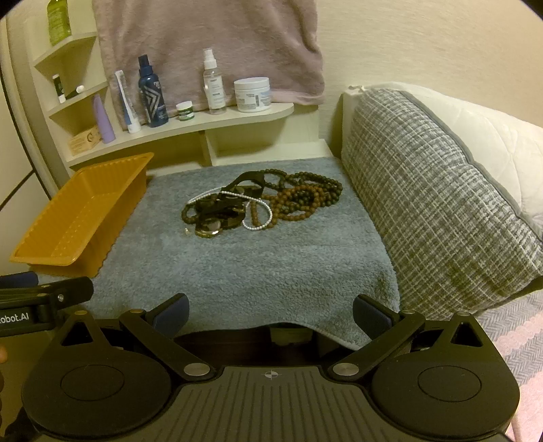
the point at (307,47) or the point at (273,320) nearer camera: the point at (273,320)
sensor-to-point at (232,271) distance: 12 in
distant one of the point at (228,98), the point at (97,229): the point at (228,98)
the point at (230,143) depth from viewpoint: 21 in
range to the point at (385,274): 11 in
